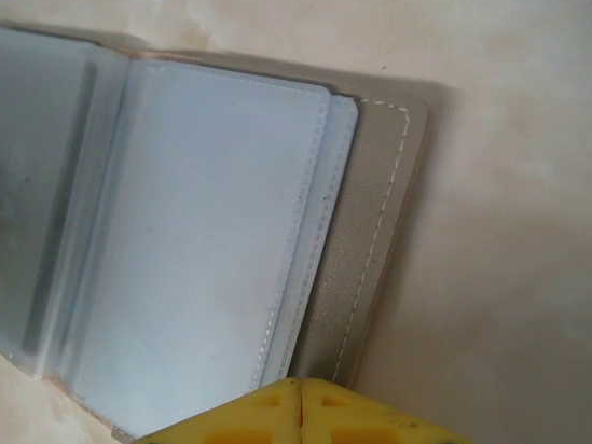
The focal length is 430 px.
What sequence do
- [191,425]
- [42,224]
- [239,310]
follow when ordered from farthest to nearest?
[42,224] > [239,310] > [191,425]

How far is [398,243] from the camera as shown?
0.089m

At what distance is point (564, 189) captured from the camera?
0.254ft

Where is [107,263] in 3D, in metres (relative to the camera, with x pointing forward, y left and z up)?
(0.112, 0.050, -0.011)

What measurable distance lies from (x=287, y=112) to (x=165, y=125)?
0.033 metres

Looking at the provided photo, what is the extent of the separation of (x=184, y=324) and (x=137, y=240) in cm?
2.5

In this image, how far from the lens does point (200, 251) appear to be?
3.89 inches

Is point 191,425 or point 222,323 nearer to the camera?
point 191,425

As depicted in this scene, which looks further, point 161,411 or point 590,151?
point 161,411

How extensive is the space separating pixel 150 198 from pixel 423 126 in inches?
2.62

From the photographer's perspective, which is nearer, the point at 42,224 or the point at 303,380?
the point at 303,380

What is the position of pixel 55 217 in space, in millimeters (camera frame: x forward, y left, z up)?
(117, 67, 1)

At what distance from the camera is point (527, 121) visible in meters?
0.081

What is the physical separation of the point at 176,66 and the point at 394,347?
0.274 ft

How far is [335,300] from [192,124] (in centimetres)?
5.3

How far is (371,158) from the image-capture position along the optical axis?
0.086m

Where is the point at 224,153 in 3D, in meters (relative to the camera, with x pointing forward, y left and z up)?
(0.097, 0.016, 0.015)

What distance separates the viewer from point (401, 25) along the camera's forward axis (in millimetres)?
92

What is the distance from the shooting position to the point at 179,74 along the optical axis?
10.4 centimetres

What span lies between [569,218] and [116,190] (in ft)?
0.339

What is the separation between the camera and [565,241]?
77 millimetres

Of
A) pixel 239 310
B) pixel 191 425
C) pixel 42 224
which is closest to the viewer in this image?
pixel 191 425

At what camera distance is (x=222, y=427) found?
69mm
